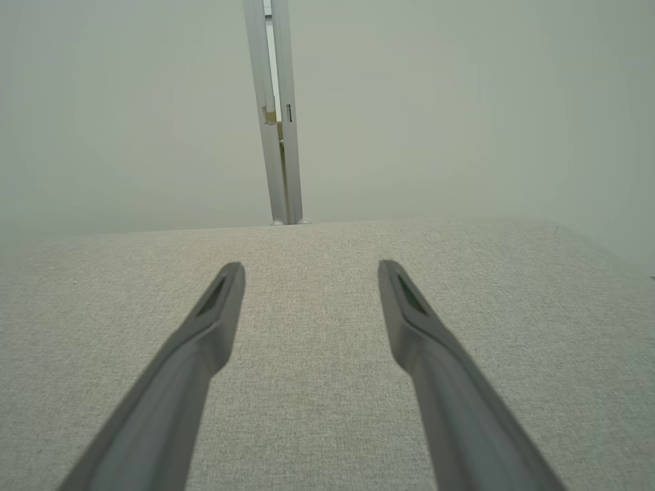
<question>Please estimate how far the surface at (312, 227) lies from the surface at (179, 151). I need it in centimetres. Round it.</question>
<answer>~43 centimetres</answer>
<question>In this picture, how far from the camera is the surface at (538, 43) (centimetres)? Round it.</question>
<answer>~64 centimetres</answer>
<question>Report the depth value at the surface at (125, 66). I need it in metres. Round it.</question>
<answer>~0.64 metres</answer>
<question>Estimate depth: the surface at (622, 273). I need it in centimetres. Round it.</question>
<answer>~38 centimetres</answer>
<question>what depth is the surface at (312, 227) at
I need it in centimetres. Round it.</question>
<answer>~49 centimetres</answer>
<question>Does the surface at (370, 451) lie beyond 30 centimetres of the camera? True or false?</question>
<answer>false</answer>
